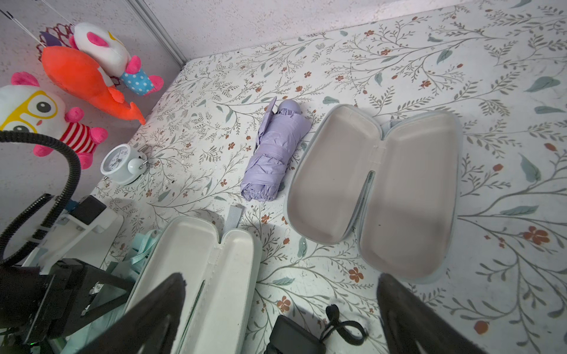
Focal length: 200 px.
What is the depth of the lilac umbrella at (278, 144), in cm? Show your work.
Physical size ~ 16.6 cm
Edges: (257, 199), (295, 101)
Size in the image = sqrt((295 - 257)**2 + (199 - 101)**2) = 105 px
Depth = focal length * physical size / size in the image = 200 * 16.6 / 105 = 31.6 cm
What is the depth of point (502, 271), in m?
0.179
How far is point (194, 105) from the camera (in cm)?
54.4
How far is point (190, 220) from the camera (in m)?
0.318
